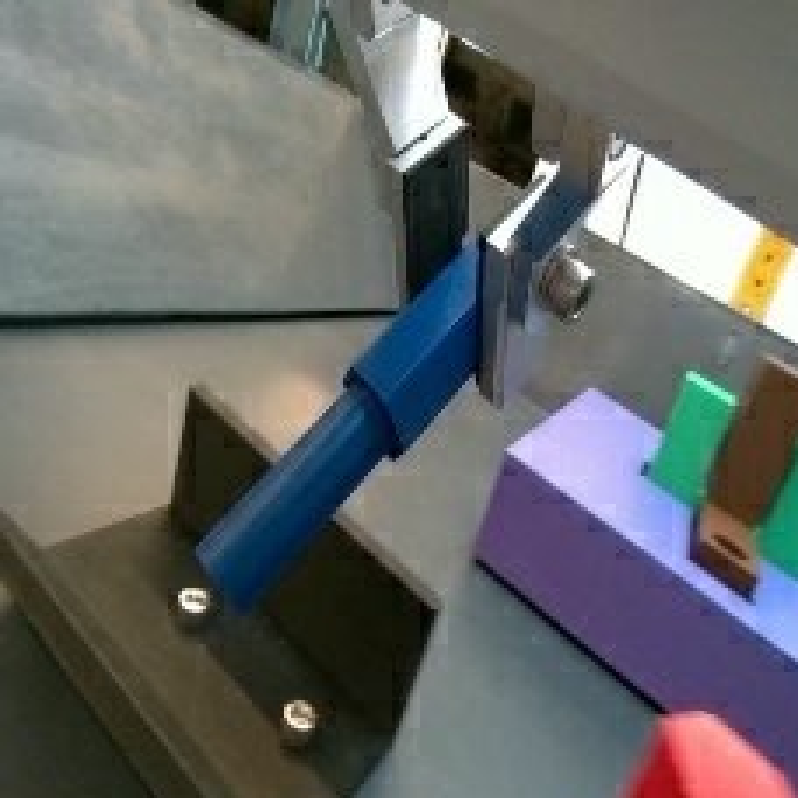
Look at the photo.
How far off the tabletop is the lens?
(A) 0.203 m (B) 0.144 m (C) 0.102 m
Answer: (B)
